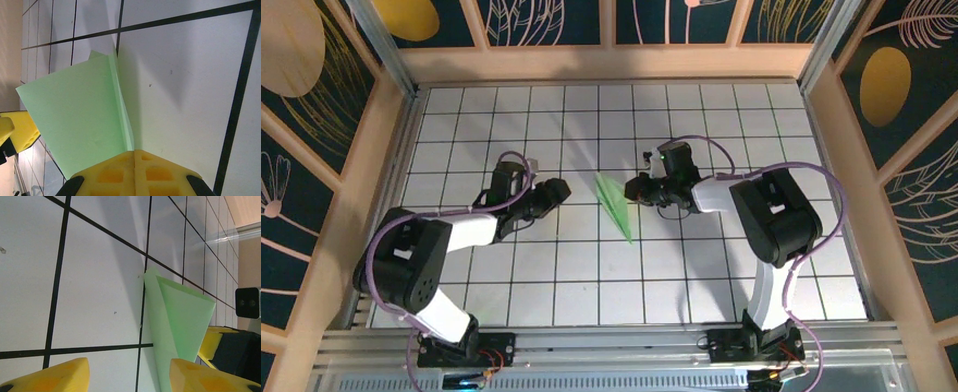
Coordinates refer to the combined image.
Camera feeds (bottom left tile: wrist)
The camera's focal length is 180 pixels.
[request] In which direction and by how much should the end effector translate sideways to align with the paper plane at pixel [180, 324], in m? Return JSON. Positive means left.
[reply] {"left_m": -0.049}
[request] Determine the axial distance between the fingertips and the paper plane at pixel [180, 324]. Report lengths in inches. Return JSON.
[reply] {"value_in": 2.7}
